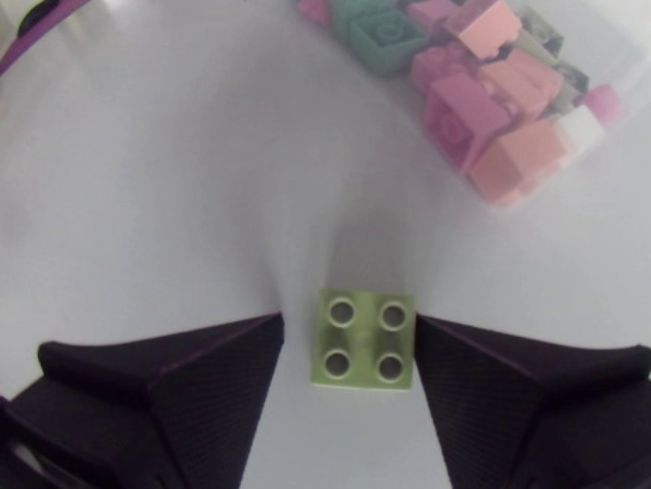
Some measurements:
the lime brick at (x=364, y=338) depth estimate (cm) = 9.5
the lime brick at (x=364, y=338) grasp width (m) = 0.031
